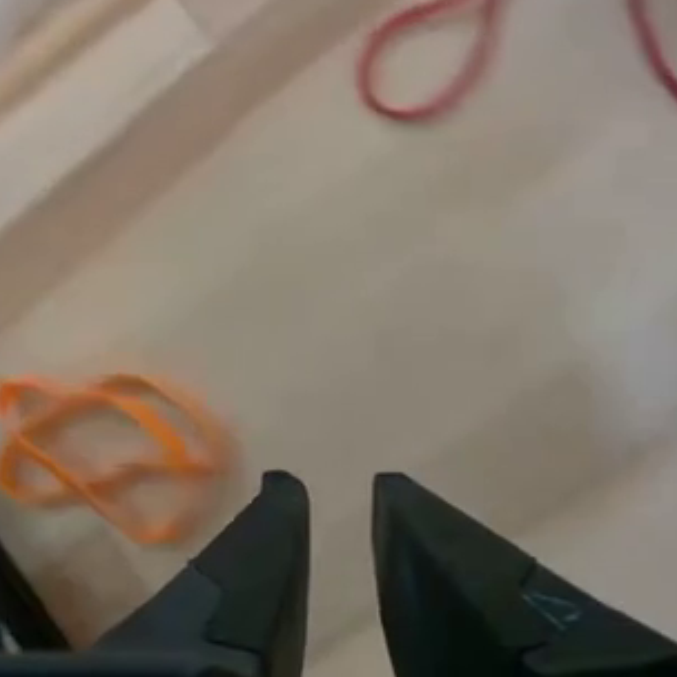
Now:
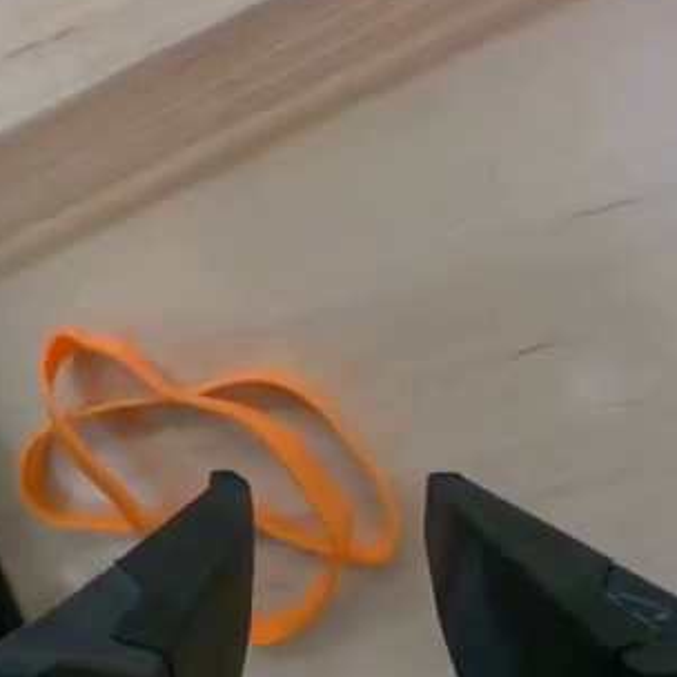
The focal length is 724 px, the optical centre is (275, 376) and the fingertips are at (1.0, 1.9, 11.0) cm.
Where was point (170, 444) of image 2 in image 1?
[78, 431]
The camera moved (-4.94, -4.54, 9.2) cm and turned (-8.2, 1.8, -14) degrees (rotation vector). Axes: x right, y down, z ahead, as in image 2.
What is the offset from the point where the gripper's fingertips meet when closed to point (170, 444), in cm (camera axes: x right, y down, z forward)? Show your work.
Match in image 1: (78, 431)
Lens distortion: small
Without the rotation = (78, 431) rotated by (8.2, -1.8, 14) degrees = (58, 275)
Disparity in y = 275 − 444 = -169 px
Pixels from centre = 275 − 376 = -101 px
Depth = (focal length × move down − pixels from centre × move ahead) ÷ disparity = (724 × (-4.54) − (-101) × 9.2) ÷ (-169) = (-3286.96 − (-929.2)) ÷ (-169) = -2357.76 ÷ (-169) = 14.0 cm
Right of the camera = (x − centre x) × depth ÷ focal length = (170 − 275) × 14.0 ÷ 724 = -2.0 cm
Down from the camera = (y − centre y) × depth ÷ focal length = (444 − 376) × 14.0 ÷ 724 = 1.3 cm
Offset = (right, down, depth) − fingertips = (-2.0, 1.3, 14.0) − (1.0, 1.9, 11.0) = (-3.0, -0.6, 3.0) cm
Would the fingertips close on that exact spot? no
